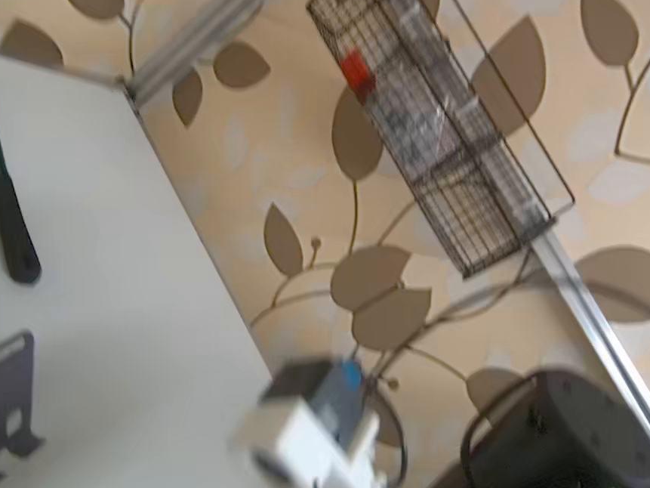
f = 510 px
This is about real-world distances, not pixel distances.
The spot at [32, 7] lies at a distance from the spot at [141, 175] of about 222 mm.
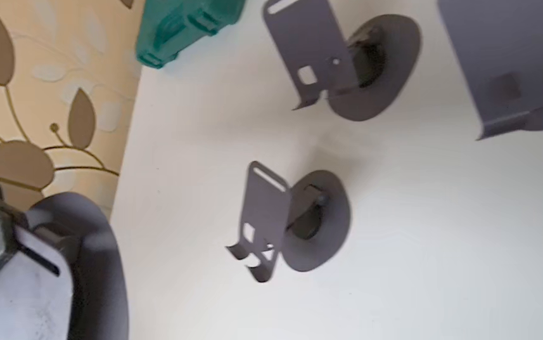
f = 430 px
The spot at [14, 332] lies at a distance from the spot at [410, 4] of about 360 mm.
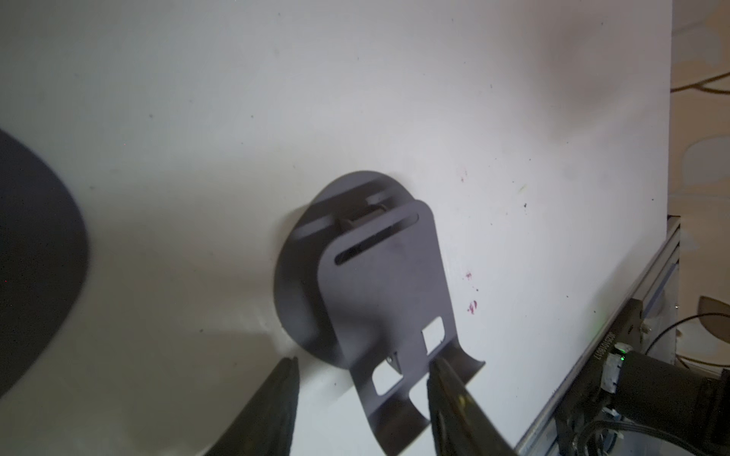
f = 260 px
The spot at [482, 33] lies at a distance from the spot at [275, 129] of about 129 mm.
